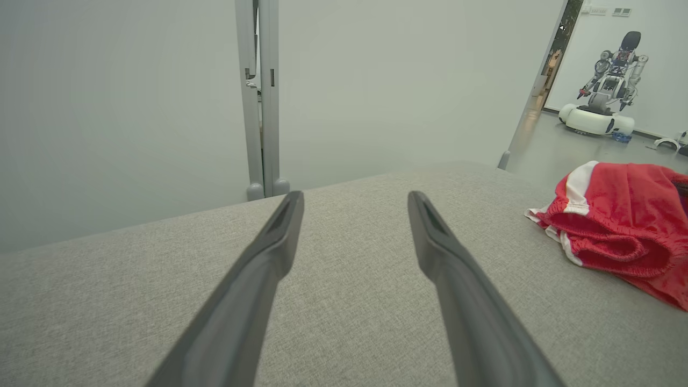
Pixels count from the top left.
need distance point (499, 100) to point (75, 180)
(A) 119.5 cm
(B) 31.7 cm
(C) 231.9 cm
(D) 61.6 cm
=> (A) 119.5 cm
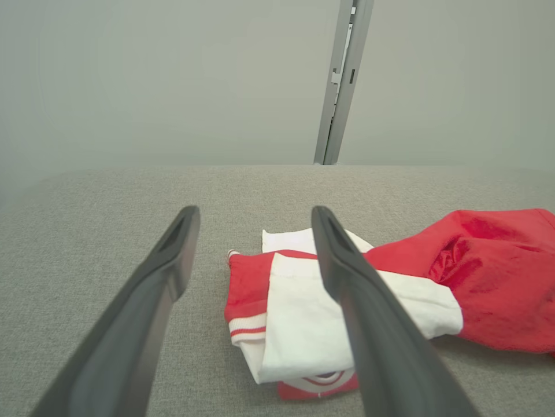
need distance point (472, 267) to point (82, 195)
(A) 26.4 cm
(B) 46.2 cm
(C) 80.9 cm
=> (B) 46.2 cm
